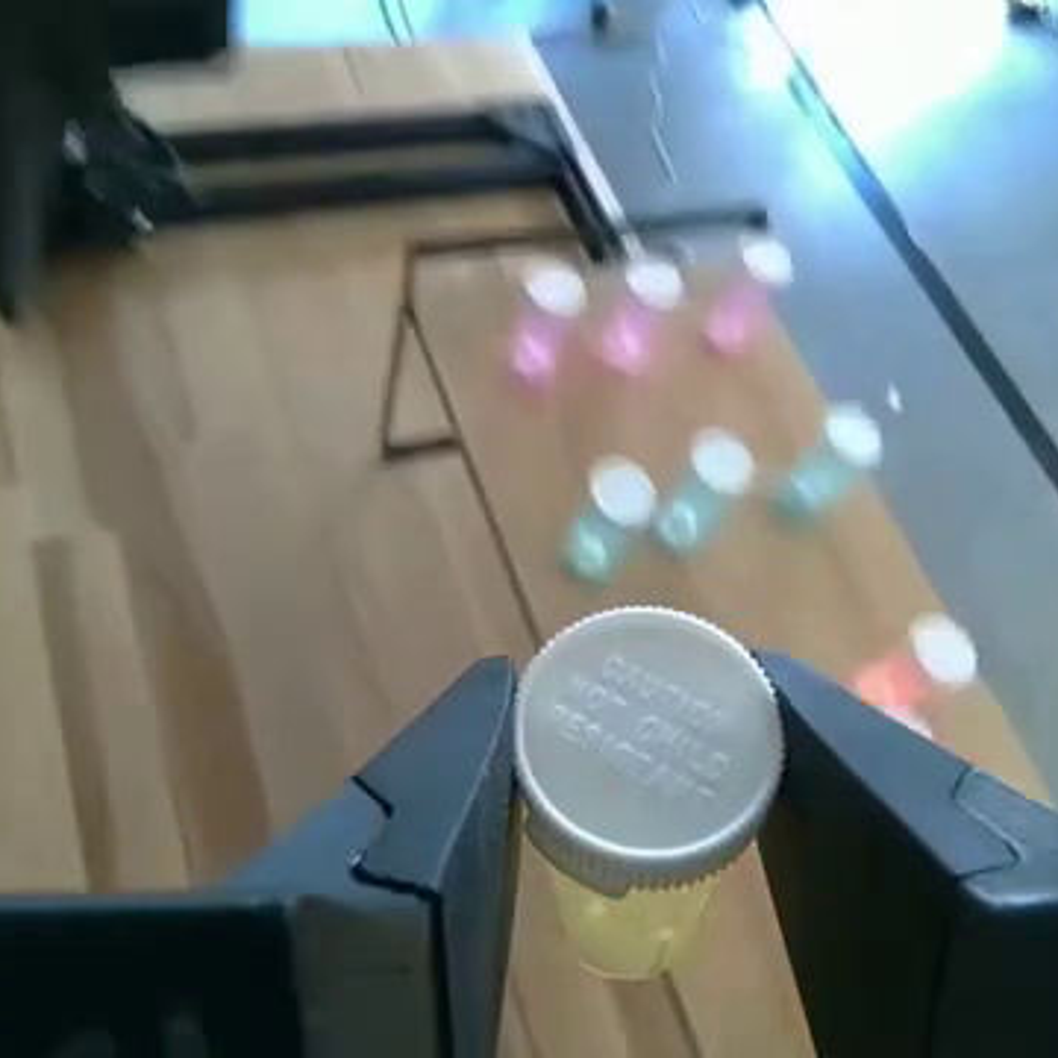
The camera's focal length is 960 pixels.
Once the photo is flipped top to bottom, which side of the frame holds the pink bottle seen at column 745, row 307, left or right?
right

Nudging the pink bottle seen at column 745, row 307 so it sits further from the image's vertical centre line means moving it which way, right or left?
right

If y increases upward from the bottom of the image, is the y of the pink bottle seen at column 745, row 307 minus the y of the grey-white embossed cap seen at column 645, row 718 positive or negative?
positive

